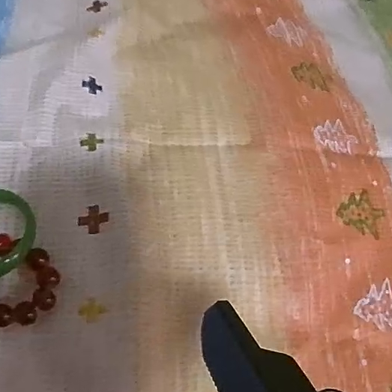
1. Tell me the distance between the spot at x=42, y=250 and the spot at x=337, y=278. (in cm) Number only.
18.5
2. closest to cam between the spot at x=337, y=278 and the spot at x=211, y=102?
spot at x=337, y=278
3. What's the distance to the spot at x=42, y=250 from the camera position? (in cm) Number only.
25.5
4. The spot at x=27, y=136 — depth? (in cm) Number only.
30.2
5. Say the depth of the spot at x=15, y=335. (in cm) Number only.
22.9
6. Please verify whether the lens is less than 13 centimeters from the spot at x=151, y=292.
no
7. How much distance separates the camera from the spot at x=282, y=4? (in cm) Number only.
45.1
